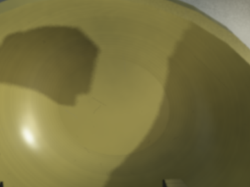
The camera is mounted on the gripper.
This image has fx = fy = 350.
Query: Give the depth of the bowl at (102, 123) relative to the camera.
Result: 7.2 inches
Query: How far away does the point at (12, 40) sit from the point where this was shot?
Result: 5.7 inches
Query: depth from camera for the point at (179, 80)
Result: 6.5 inches
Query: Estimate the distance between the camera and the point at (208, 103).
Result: 6.4 inches
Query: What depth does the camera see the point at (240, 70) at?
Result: 5.2 inches
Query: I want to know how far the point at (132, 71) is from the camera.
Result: 6.6 inches
